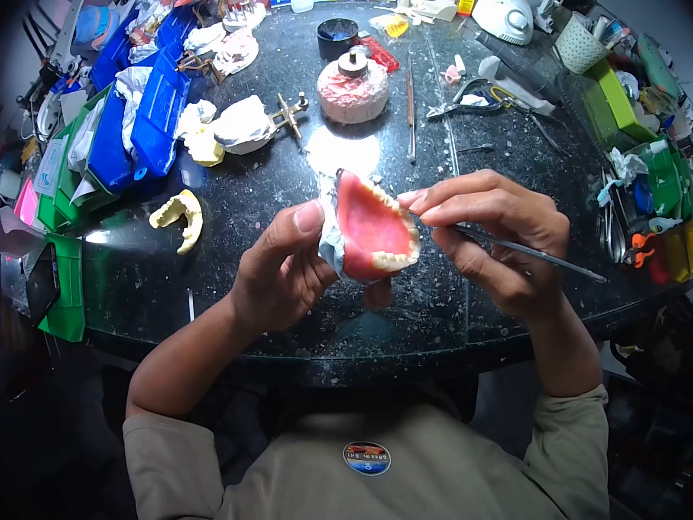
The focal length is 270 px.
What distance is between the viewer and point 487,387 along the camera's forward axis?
36.67 inches

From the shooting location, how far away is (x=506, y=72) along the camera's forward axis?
0.831 feet

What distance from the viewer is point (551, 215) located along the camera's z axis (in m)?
0.113

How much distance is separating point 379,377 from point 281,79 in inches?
14.52

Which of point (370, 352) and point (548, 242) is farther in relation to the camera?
point (370, 352)

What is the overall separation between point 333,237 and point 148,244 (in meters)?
0.285

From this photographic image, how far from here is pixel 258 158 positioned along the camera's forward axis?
0.267m

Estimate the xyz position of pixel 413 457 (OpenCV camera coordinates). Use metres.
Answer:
(0.065, 0.199, 0.207)

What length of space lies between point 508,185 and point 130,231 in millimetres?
406

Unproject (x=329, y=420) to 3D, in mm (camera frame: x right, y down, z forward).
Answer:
(-24, 202, 292)

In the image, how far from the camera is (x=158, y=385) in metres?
0.196

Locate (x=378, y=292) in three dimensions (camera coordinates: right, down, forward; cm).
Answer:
(2.1, 2.1, 17.4)

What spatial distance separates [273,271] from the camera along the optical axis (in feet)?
0.462

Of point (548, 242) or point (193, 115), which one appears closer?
point (548, 242)

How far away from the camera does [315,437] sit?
257mm

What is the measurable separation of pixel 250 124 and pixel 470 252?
9.12 inches

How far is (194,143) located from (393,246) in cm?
25.7

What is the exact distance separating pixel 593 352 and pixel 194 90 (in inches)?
23.55

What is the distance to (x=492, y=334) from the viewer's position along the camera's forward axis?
25.5 centimetres

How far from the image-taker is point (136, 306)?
26.3 cm
